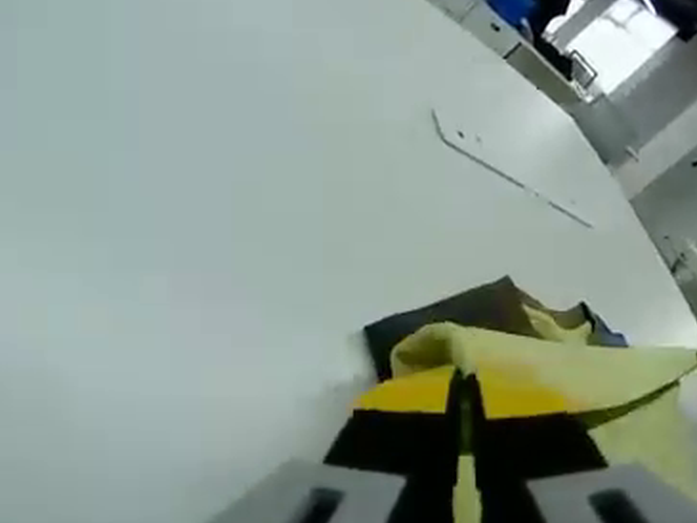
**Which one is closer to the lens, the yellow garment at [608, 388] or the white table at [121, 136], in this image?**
The white table

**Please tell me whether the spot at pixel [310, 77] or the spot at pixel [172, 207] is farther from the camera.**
The spot at pixel [310, 77]

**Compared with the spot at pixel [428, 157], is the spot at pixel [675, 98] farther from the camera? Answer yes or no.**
Yes

